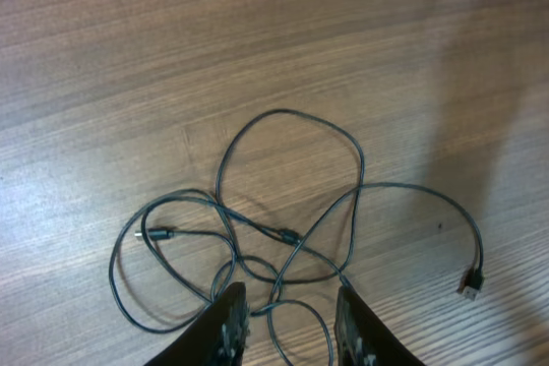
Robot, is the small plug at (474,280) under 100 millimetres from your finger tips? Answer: no
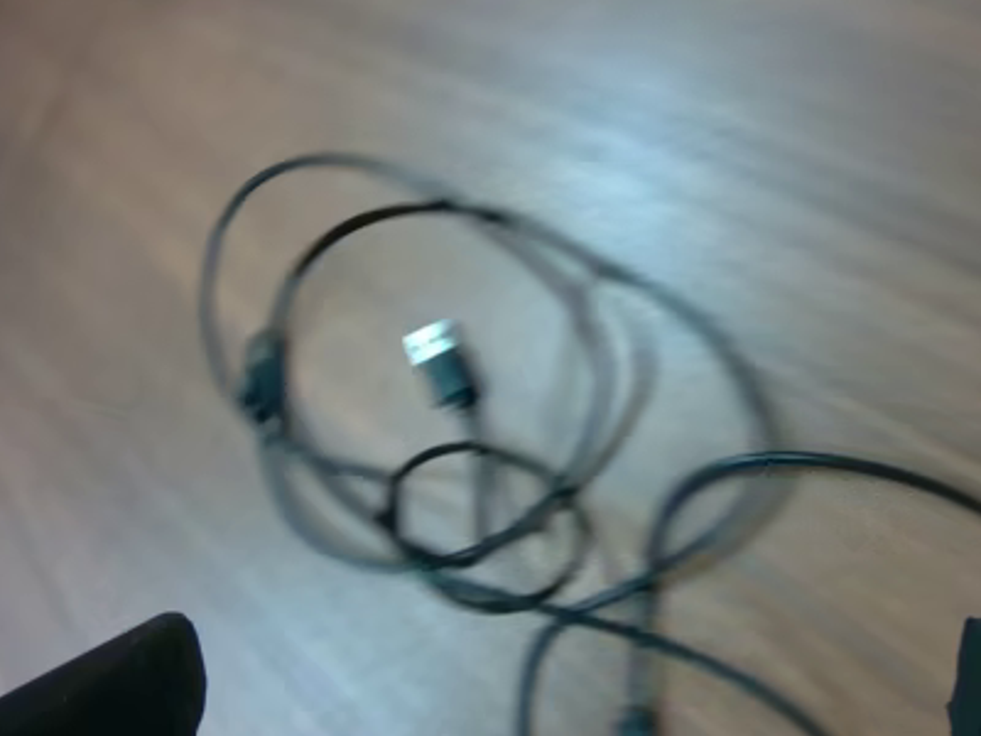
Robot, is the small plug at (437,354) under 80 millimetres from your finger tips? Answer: no
